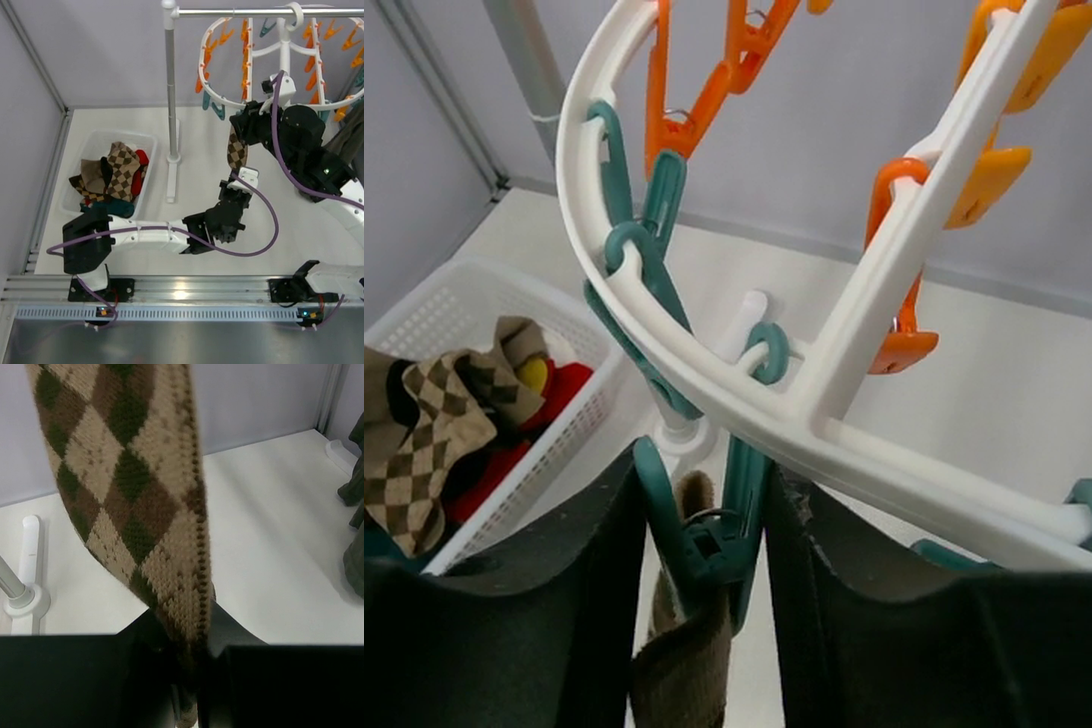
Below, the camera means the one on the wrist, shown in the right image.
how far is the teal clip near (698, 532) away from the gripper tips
2.2 centimetres

